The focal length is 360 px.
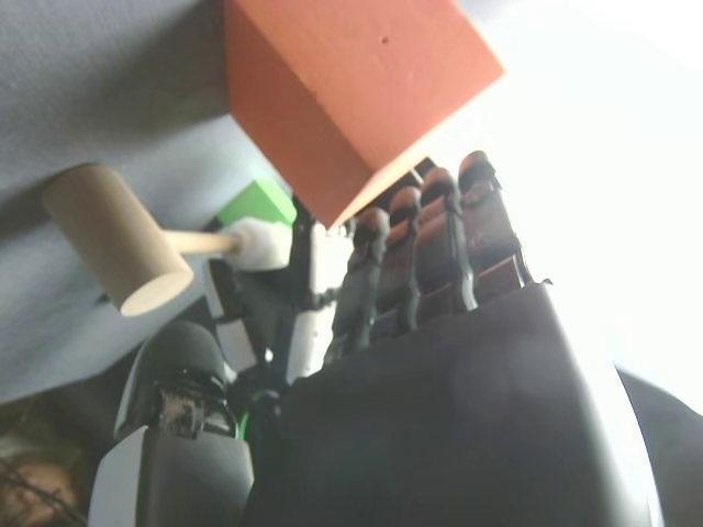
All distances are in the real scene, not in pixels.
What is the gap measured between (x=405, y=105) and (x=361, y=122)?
0.023 meters

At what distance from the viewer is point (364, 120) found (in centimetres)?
15.9

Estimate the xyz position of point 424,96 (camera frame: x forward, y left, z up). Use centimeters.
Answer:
(16.8, -2.3, 8.6)

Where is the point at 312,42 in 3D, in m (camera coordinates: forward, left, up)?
(0.160, 0.028, 0.106)

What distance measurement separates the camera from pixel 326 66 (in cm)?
16.0

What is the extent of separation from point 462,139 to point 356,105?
533mm

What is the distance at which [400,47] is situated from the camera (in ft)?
0.553

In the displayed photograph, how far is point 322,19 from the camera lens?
163mm

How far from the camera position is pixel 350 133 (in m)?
0.156

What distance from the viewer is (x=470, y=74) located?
0.176m

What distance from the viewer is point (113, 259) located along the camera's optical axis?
16.3 centimetres

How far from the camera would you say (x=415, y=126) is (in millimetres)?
164

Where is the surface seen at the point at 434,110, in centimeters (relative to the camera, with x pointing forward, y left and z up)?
(16.8, -2.7, 7.9)

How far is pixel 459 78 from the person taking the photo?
174 millimetres
